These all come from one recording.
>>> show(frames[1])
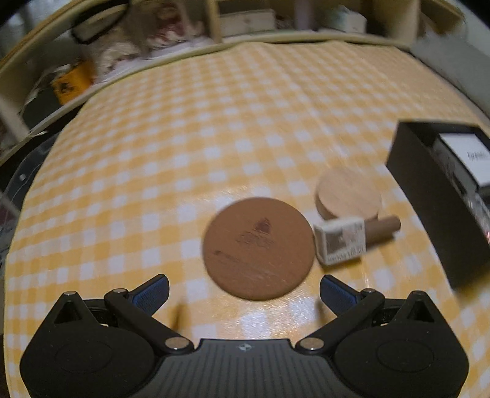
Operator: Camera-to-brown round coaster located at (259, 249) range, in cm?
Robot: about 18.7 cm
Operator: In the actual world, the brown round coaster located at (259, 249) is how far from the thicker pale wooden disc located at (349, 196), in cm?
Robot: about 9.9 cm
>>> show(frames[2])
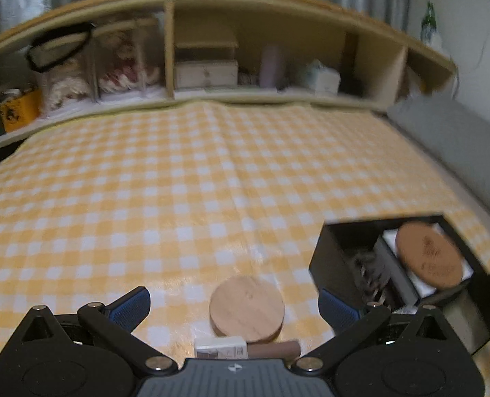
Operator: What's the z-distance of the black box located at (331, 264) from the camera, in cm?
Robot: about 21.8 cm
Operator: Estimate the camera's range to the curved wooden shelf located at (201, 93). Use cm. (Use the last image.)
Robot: about 59.4 cm
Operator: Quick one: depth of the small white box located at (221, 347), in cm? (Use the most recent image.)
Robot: about 16.0 cm
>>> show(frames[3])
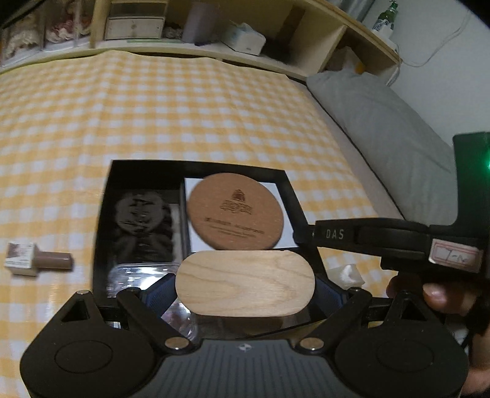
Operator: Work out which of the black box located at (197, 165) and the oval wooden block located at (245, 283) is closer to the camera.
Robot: the oval wooden block
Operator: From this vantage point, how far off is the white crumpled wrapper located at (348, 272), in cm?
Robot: about 27.6 cm
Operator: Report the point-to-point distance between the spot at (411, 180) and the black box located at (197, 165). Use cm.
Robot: about 47.6 cm
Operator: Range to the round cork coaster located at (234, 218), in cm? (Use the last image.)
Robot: about 21.0 cm
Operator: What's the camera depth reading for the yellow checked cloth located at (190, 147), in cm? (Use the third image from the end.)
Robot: about 26.8 cm
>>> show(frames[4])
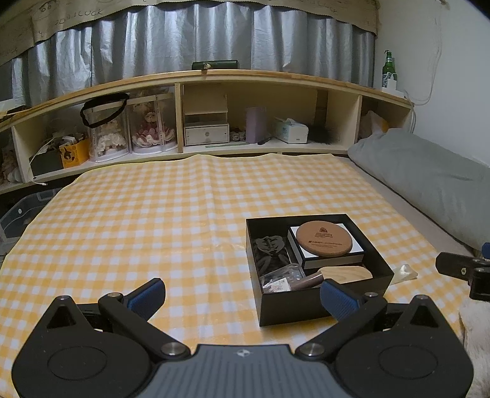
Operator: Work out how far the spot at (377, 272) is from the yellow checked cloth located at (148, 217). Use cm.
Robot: about 46.2 cm
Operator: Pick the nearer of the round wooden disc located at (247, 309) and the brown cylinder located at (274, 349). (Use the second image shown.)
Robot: the brown cylinder
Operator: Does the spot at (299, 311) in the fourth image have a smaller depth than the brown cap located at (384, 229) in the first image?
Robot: no
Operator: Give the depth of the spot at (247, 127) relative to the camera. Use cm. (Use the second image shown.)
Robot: about 50.0 cm
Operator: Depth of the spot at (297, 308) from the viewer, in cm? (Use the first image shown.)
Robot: about 16.4 cm
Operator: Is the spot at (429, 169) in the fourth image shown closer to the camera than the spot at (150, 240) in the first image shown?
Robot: no
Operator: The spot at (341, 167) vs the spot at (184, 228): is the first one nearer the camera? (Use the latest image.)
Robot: no
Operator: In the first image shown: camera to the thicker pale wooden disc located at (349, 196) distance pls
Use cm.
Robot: about 19.9 cm
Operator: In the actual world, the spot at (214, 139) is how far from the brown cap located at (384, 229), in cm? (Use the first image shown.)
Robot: about 21.8 cm
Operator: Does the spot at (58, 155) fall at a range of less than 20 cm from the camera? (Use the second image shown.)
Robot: no
